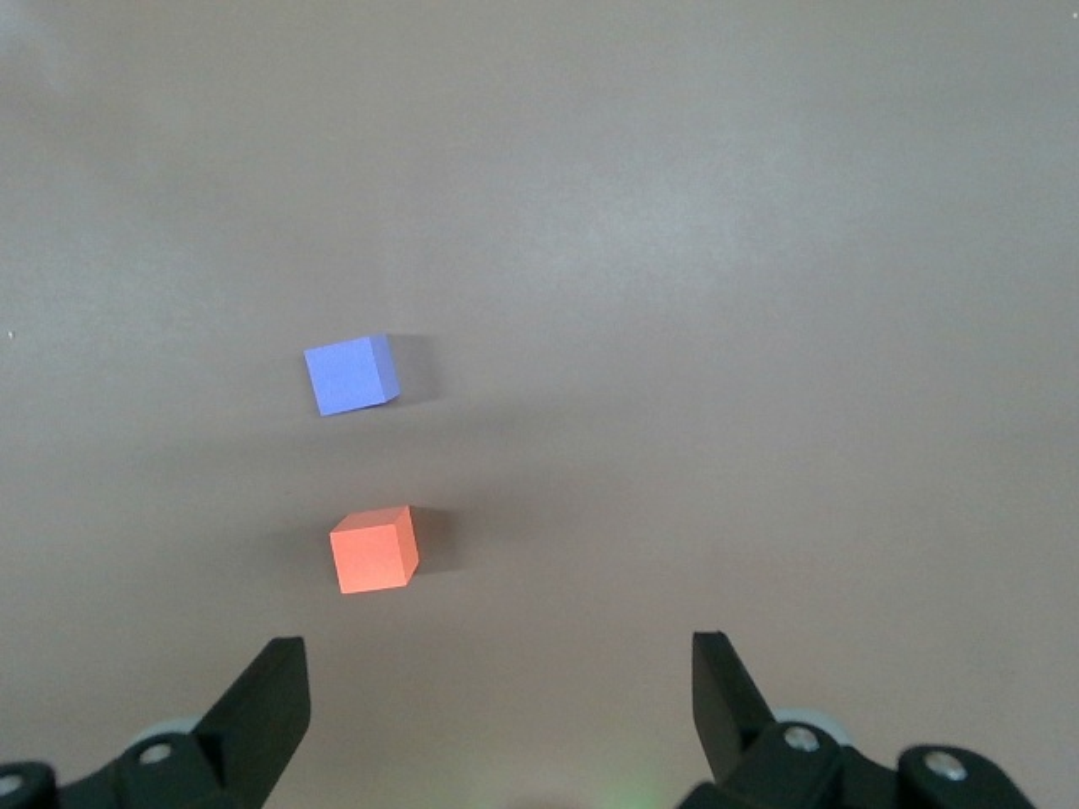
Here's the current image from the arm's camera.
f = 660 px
Which is nearer to bumping into the top border of the picture: the orange block at (376, 557) or the blue block at (354, 375)? -> the blue block
What sign is the blue block at (354, 375)'s horizontal offset from centre if rightward counts as positive, negative or positive? -> negative
Which side of the photo, bottom or top, should a crop start from so that the blue block at (354, 375) disappears before the orange block at (376, 557)? -> top
